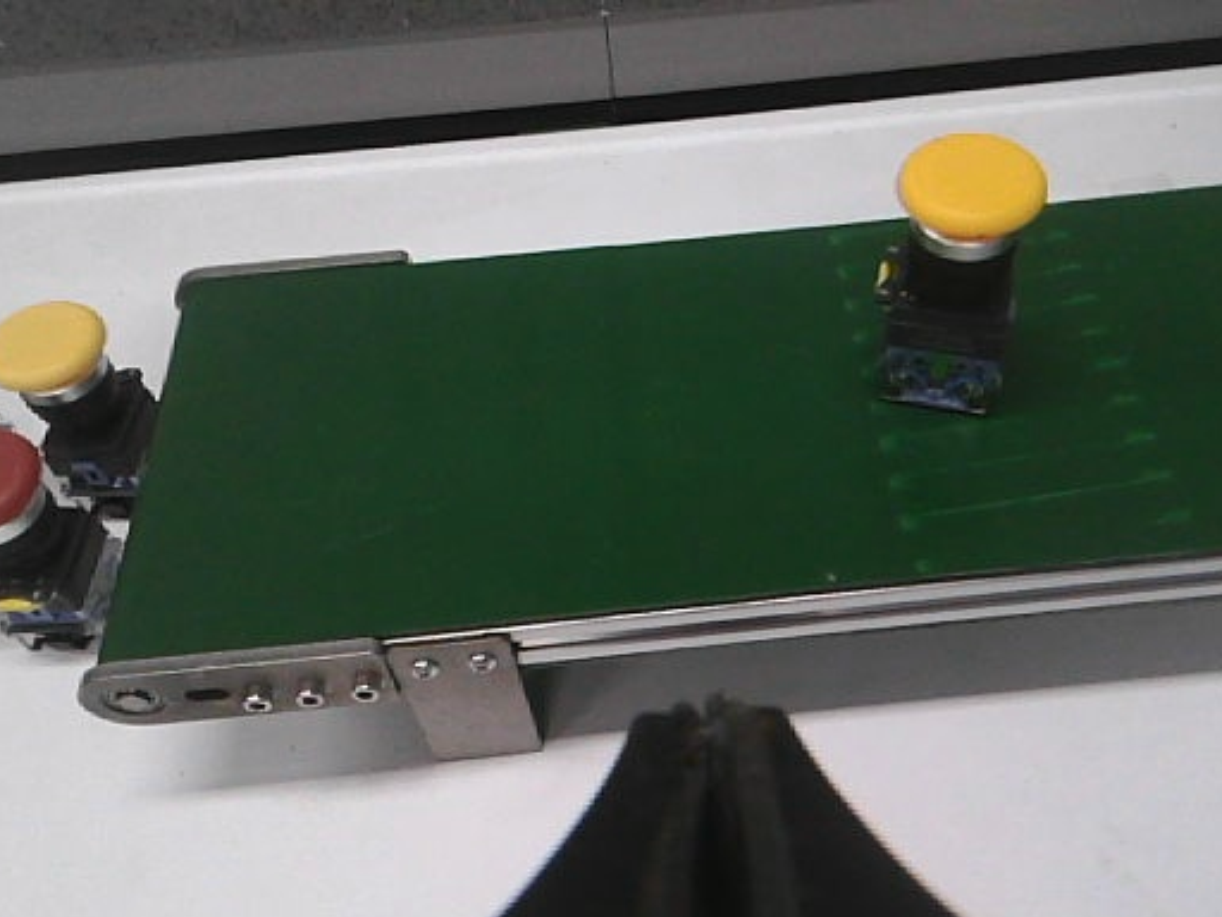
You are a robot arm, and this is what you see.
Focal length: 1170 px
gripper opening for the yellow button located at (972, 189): 3.8 cm
